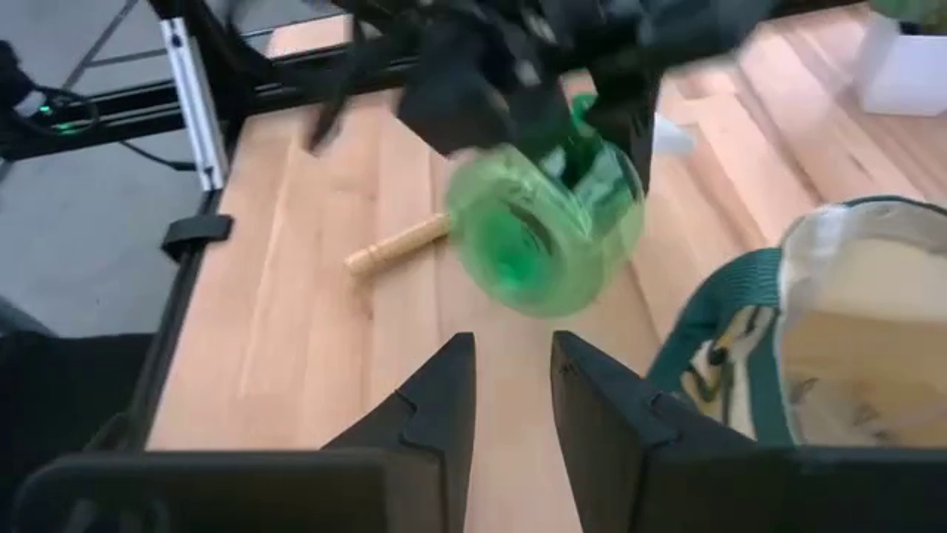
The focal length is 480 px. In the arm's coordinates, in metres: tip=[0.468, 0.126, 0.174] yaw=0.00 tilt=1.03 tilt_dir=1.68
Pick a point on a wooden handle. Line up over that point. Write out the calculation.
Wooden handle: at (373, 258)
Going straight down, the gripper lands at: (550, 516)
Gap right in the picture: about -0.110 m
Gap up in the picture: about 0.168 m
Picture right, in the arm's axes = (cos(yaw), sin(yaw)) = (cos(0.00), sin(0.00)) = (1.000, 0.000)
Picture up, in the arm's axes = (-sin(yaw), cos(yaw)) = (0.000, 1.000)
Move = gap right * picture right + gap up * picture up = -0.110 * (1.000, 0.000) + 0.168 * (0.000, 1.000) = (-0.110, 0.168) m
Goal = tip + move = (0.468, 0.126) + (-0.110, 0.168) = (0.358, 0.294) m
Length of the move = sqrt((-0.110)^2 + 0.168^2) = 0.201 m
Lined up before the move (within 0.02 m)? 0.201 >= 0.02, so no
